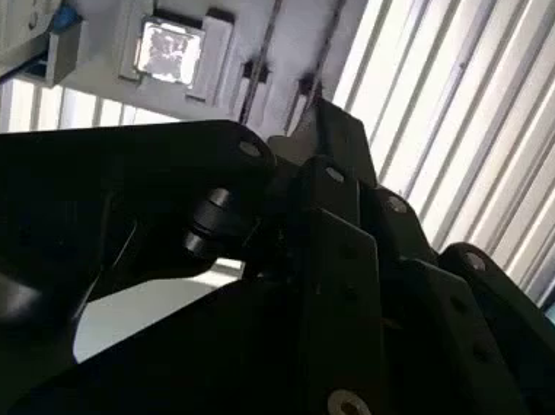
| camera depth of the point at (58, 31) | 32 cm. |
| nearer to lens (the point at (211, 146) / the point at (242, 86)) | The point at (211, 146). |
| the point at (382, 141) depth | 39 cm. |
